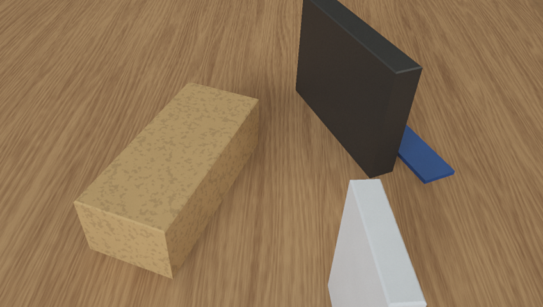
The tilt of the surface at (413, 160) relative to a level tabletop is 0°.
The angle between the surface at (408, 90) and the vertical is 0°.
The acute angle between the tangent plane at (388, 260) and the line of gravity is 90°.
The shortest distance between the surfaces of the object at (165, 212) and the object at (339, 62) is 2.2 inches.
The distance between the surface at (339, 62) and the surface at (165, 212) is 6.1 inches.
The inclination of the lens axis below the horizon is 42°.
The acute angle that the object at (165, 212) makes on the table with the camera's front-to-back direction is 19°.
